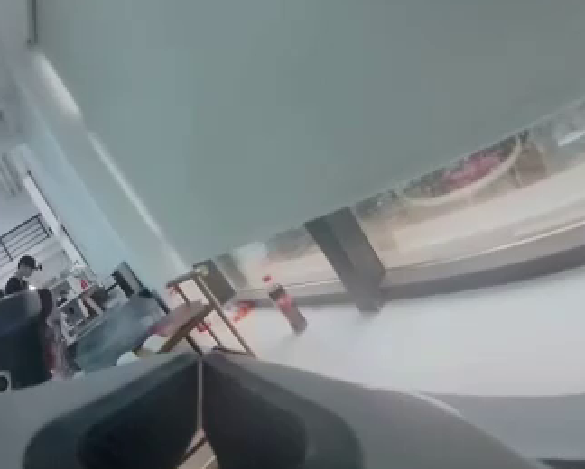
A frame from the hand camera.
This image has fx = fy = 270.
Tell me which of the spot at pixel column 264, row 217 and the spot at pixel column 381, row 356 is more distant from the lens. the spot at pixel column 264, row 217
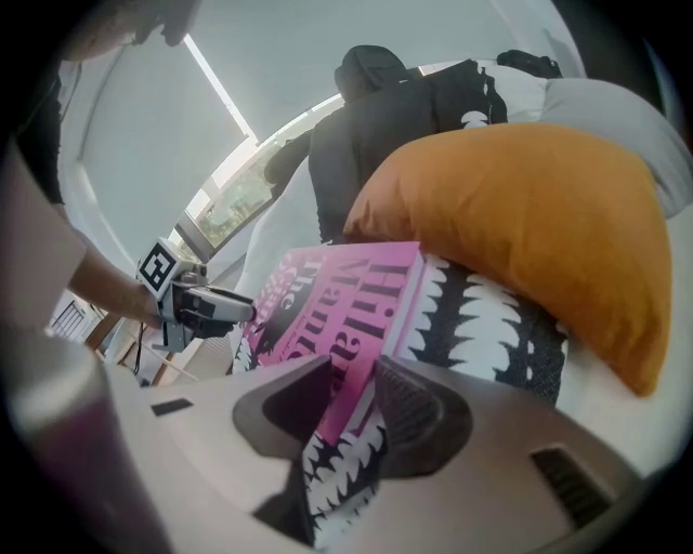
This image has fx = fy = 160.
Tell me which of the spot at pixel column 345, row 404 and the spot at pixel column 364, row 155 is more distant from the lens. the spot at pixel column 364, row 155
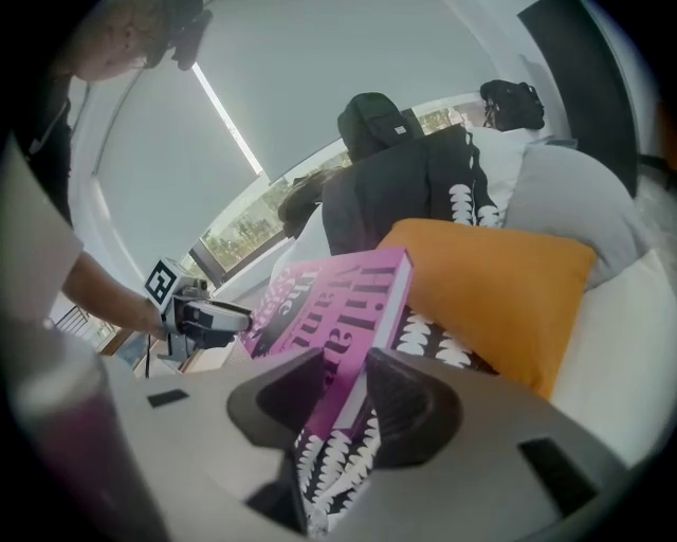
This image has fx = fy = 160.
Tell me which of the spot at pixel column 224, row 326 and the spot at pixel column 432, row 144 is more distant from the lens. the spot at pixel column 432, row 144
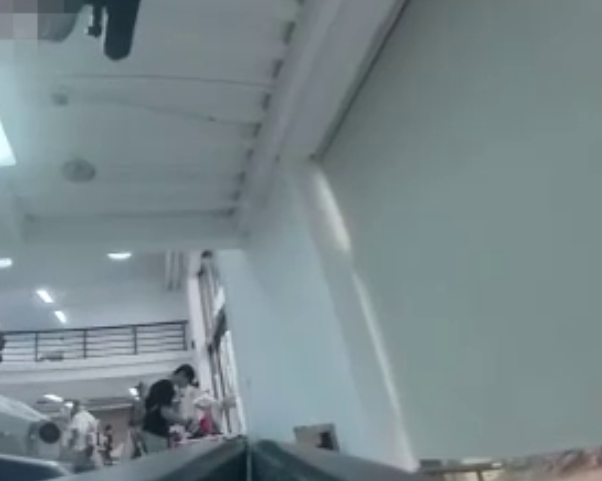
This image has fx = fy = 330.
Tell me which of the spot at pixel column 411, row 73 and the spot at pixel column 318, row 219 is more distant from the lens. the spot at pixel column 318, row 219
